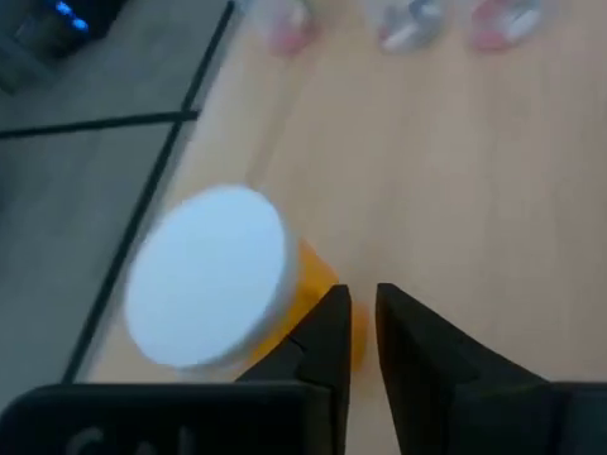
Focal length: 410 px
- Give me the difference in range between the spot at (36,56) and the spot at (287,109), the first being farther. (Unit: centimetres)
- 237.9 cm
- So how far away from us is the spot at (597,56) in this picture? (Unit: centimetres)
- 30.1 cm
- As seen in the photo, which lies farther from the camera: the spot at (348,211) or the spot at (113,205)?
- the spot at (113,205)
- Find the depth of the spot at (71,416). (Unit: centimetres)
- 3.7 cm
